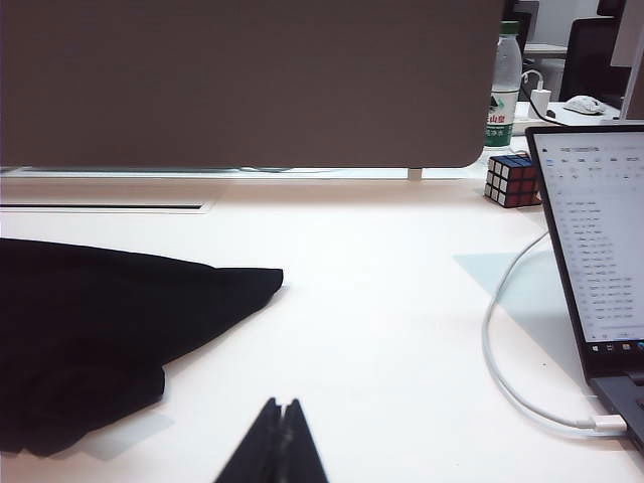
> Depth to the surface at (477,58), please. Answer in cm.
64.1
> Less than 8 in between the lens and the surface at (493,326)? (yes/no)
no
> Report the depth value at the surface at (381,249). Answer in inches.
21.0
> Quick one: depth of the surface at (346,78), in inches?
26.2
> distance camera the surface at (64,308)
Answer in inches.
16.2
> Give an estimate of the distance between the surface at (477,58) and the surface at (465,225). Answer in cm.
24.1
